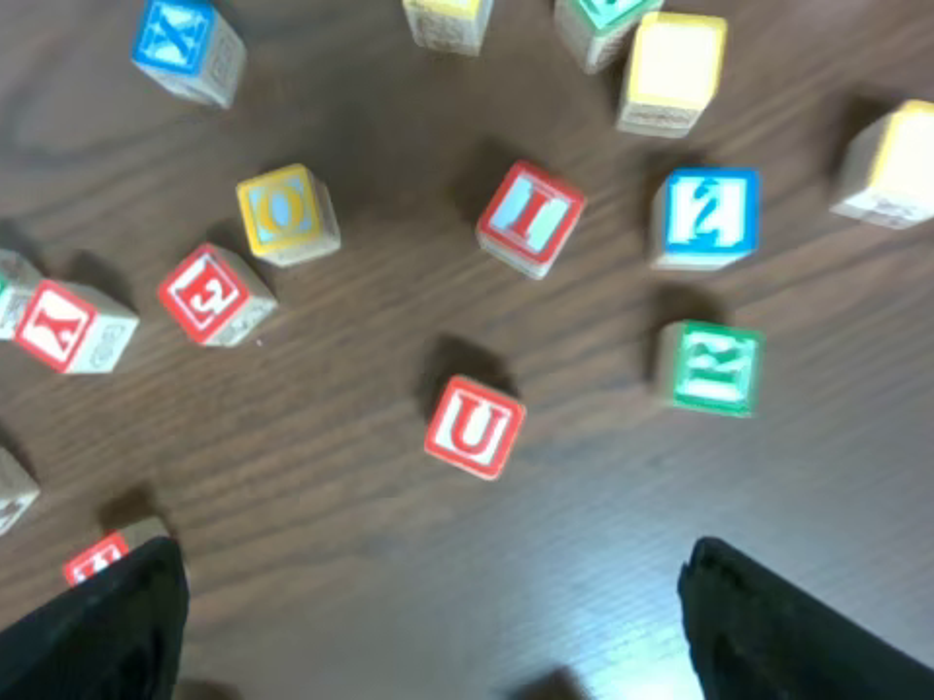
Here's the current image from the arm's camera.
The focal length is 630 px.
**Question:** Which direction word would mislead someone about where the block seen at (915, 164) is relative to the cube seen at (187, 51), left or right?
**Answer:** Left

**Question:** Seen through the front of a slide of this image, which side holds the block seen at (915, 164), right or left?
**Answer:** Right

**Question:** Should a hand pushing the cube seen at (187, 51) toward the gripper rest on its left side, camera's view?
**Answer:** Yes

